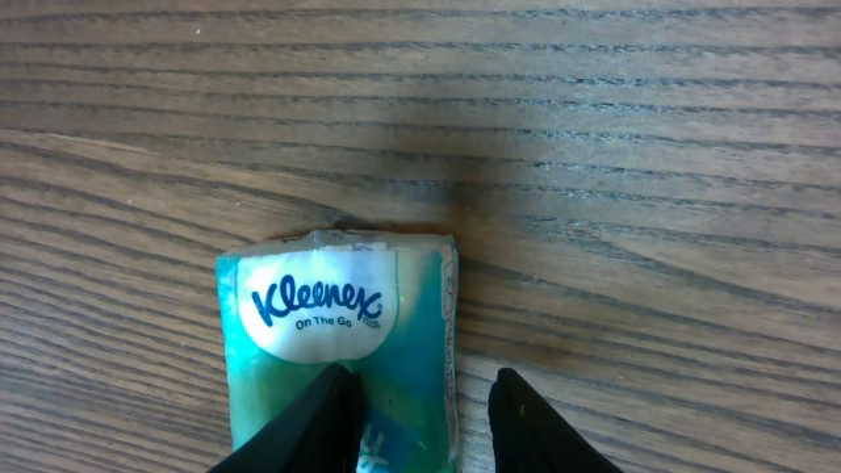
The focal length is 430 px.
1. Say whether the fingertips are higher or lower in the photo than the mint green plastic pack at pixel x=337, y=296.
Lower.
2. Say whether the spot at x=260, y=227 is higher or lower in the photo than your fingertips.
Higher.
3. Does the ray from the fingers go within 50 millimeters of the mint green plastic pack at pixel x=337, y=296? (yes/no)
Yes.
